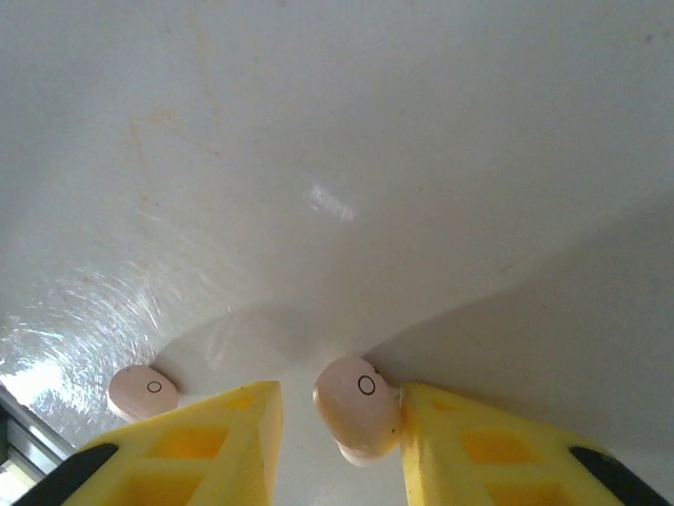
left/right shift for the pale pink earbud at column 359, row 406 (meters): 0.004 right
